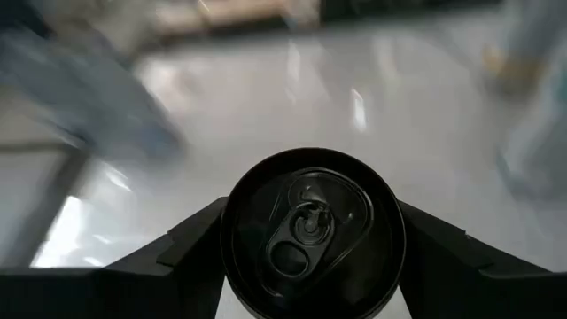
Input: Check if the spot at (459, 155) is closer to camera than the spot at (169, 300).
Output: no
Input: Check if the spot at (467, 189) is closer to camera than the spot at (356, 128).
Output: yes
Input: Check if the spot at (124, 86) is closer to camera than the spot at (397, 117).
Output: yes
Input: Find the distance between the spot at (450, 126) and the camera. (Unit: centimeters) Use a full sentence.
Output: Along the camera's viewing axis, the spot at (450, 126) is 32.9 centimeters out.
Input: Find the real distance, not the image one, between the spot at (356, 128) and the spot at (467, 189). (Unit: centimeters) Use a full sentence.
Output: The spot at (356, 128) and the spot at (467, 189) are 13.6 centimeters apart.
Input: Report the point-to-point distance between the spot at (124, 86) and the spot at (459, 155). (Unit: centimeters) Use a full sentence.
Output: Measured in 3D, the distance from the spot at (124, 86) to the spot at (459, 155) is 36.0 centimeters.
